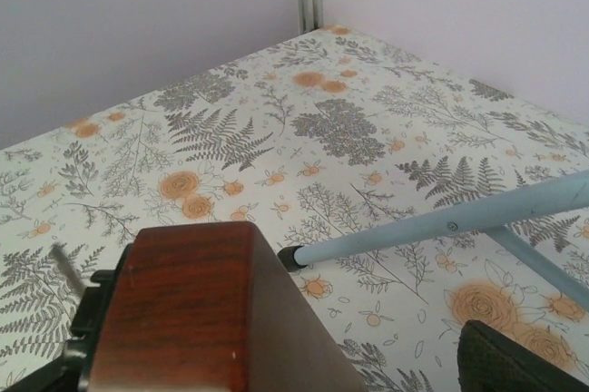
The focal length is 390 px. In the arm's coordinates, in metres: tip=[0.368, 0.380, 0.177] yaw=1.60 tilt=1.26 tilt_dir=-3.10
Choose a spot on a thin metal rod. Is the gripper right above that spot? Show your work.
Thin metal rod: pixel (70, 269)
Spot straight below the gripper: (299, 347)
Error right in the image ≈ -0.195 m
Error up in the image ≈ 0.145 m
Image right, in the arm's axes = (cos(yaw), sin(yaw)) = (cos(1.60), sin(1.60)) = (-0.029, 1.000)
Image up, in the arm's axes = (-sin(yaw), cos(yaw)) = (-1.000, -0.029)
Move = error right * image right + error up * image up = -0.195 * (-0.029, 1.000) + 0.145 * (-1.000, -0.029) = (-0.139, -0.199) m
Goal = tip + move = (0.368, 0.380) + (-0.139, -0.199) = (0.229, 0.181) m
Length of the move = sqrt((-0.139)^2 + (-0.199)^2) = 0.243 m
Lined up (within 0.02 m)? 0.243 >= 0.02, so no
